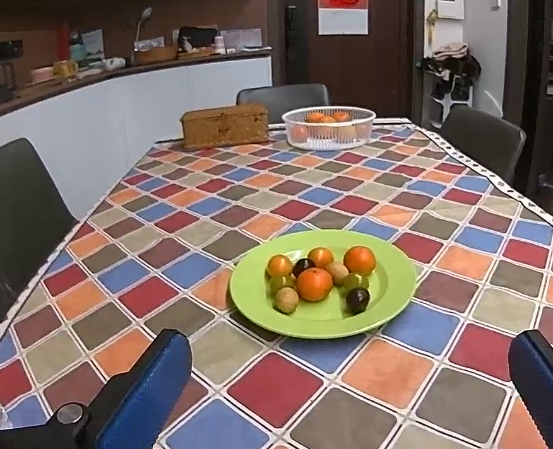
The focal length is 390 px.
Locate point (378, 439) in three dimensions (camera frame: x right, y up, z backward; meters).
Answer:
(0.074, -0.172, -0.267)

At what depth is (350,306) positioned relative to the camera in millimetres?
400

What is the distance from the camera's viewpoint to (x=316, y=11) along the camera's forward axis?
2254mm

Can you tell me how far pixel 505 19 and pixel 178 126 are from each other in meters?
1.90

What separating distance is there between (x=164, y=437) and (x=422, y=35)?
2.53 metres

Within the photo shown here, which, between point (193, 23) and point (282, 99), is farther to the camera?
point (193, 23)

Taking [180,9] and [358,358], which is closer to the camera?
[358,358]

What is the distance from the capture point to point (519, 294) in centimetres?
39.7

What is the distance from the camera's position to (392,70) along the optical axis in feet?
7.95

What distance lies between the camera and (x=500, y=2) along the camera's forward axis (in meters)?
1.61

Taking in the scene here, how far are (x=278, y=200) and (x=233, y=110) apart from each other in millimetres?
511

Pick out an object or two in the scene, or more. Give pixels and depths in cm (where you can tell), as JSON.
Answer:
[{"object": "white mesh basket", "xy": [328, 127]}, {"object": "tan longan", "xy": [285, 300], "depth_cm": 41.3}, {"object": "wicker box", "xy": [224, 127], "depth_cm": 108.7}, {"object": "green plate", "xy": [386, 291], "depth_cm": 42.6}]

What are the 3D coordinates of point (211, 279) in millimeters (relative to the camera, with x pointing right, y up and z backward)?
(-87, -72, -503)

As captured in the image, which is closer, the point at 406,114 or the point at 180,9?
the point at 180,9

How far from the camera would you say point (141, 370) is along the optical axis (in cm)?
9.7

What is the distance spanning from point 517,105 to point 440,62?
1.808 feet

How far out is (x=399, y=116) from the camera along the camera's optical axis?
100.67 inches

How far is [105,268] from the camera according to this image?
1.818ft
